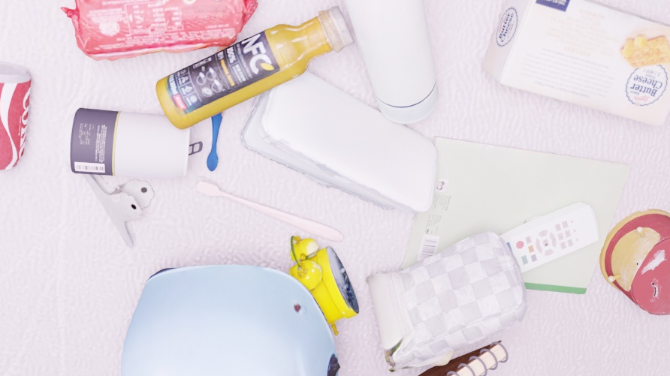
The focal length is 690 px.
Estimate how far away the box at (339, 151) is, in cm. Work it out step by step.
Opposite edges: (255, 104), (434, 189)
Real size: about 21.3 cm
Size in pixels = sqrt((434 - 255)^2 + (189 - 104)^2) = 198 px
Depth = focal length * real size / size in pixels = 690 * 21.3 / 198 = 74.2 cm
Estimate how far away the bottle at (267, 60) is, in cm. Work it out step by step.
Opposite edges: (162, 109), (346, 22)
Real size: about 19.1 cm
Size in pixels = sqrt((346 - 162)^2 + (109 - 22)^2) = 204 px
Depth = focal length * real size / size in pixels = 690 * 19.1 / 204 = 64.6 cm
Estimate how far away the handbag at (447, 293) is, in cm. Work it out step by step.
Opposite edges: (379, 332), (521, 275)
Real size: about 17.2 cm
Size in pixels = sqrt((521 - 379)^2 + (332 - 275)^2) = 153 px
Depth = focal length * real size / size in pixels = 690 * 17.2 / 153 = 77.6 cm
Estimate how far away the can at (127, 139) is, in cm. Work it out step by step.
Opposite edges: (70, 139), (198, 151)
Real size: about 12.7 cm
Size in pixels = sqrt((198 - 70)^2 + (151 - 139)^2) = 129 px
Depth = focal length * real size / size in pixels = 690 * 12.7 / 129 = 67.9 cm
